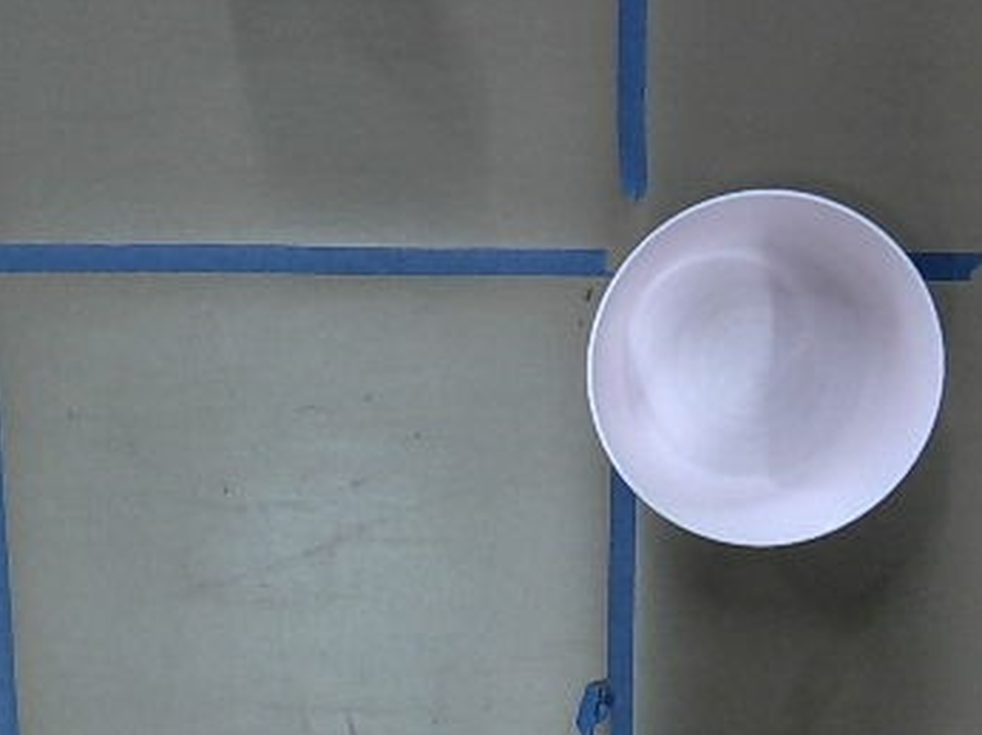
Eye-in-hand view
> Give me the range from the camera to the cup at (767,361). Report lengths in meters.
It's roughly 0.481 m from the lens.
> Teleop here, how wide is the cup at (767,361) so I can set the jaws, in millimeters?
About 119 mm across.
